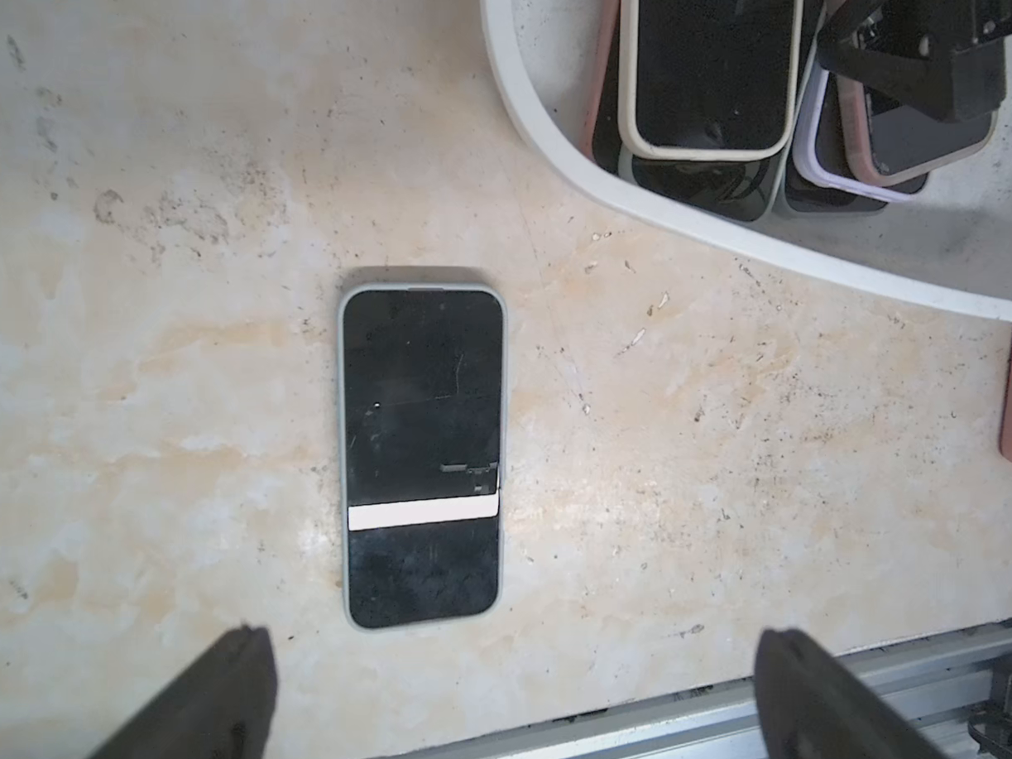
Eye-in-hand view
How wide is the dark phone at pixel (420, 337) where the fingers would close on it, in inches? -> Approx. 2.8 inches.
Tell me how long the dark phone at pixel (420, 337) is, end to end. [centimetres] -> Approx. 14.3 centimetres.
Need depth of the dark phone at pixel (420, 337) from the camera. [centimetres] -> Approx. 24.0 centimetres.
